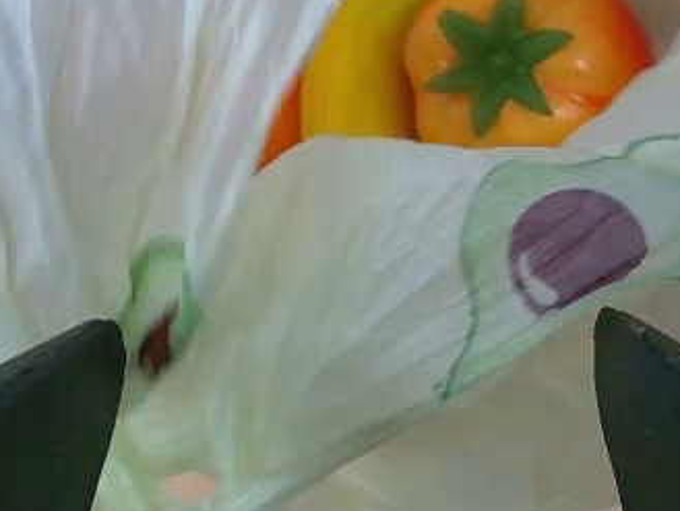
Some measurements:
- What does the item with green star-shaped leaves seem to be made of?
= It seems to be made of shiny plastic.
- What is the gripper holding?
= It doesn't seem to be holding anything, as its jaws are wide apart in front of a pale printed material.
- Tell me how far the end effector's fingertips are from the banana at (x=356, y=61). Give it in centimeters.
= 14
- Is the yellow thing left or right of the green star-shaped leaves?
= Left
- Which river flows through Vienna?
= The Danube
